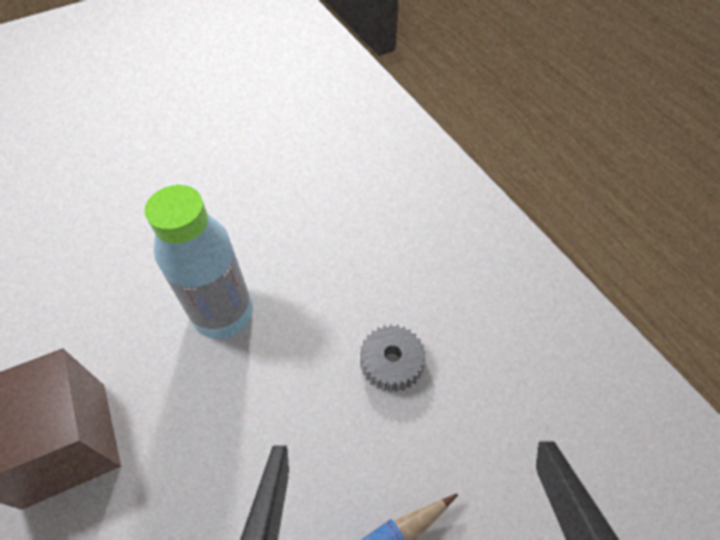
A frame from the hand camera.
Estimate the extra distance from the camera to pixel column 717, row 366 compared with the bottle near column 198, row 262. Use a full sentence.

The depth gap between the bottle near column 198, row 262 and the farther pixel column 717, row 366 is 38.3 in.

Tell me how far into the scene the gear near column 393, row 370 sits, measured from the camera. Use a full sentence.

The camera is separated from the gear near column 393, row 370 by 13.0 in.

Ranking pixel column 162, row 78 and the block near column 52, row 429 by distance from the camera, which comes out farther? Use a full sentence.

When pixel column 162, row 78 and the block near column 52, row 429 are compared by camera distance, the farther is pixel column 162, row 78.

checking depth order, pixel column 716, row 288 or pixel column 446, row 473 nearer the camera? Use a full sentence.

For pixel column 716, row 288 versus pixel column 446, row 473, closer to the camera is pixel column 446, row 473.

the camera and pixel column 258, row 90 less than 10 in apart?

No.

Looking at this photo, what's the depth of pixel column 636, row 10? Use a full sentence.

Measured from the camera, pixel column 636, row 10 is 82.2 in away.

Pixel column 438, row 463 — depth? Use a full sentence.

Pixel column 438, row 463 sits 12.3 in from the camera.

